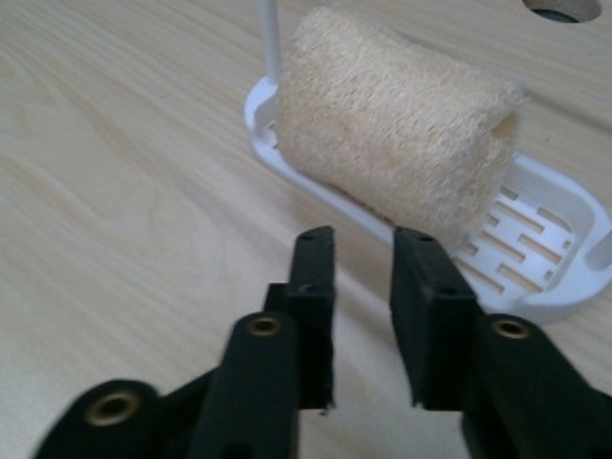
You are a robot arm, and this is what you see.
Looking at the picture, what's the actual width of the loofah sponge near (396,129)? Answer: 0.054 m
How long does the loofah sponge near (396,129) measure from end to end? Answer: 0.086 m
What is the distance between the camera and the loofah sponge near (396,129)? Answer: 0.127 m
